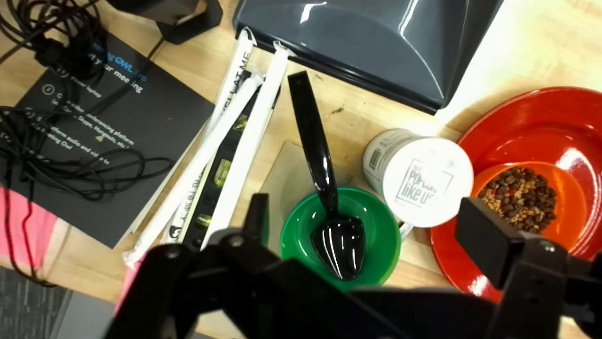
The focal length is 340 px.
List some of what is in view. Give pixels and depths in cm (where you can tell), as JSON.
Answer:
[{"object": "black scoop", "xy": [338, 245], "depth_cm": 35.2}, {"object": "white lidded canister", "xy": [428, 181], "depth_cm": 29.6}, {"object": "green bowl", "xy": [381, 240], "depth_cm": 36.1}, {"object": "cable-covered black box", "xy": [118, 118]}, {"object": "red plate", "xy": [451, 259], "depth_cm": 38.7}]

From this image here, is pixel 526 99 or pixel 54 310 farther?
pixel 54 310

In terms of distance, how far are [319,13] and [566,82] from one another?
27.7 centimetres

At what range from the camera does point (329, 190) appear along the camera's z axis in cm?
29.2

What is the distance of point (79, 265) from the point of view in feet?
1.254

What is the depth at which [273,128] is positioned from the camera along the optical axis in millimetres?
368

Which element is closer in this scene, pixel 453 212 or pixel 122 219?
pixel 453 212

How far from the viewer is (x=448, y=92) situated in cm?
35.9

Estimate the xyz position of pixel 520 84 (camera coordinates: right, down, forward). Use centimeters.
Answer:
(23.6, -9.1, 37.2)

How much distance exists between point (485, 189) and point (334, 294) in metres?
0.347

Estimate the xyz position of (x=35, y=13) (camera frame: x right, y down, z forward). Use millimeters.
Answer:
(-239, -140, 310)

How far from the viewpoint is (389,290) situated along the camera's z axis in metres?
0.095

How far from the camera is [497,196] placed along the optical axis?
0.375 metres

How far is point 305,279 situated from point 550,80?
1.342ft

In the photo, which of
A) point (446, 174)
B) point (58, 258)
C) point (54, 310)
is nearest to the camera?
point (446, 174)

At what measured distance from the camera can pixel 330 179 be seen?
11.42 inches

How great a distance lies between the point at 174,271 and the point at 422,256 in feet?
1.204

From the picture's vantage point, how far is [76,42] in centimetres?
32.1
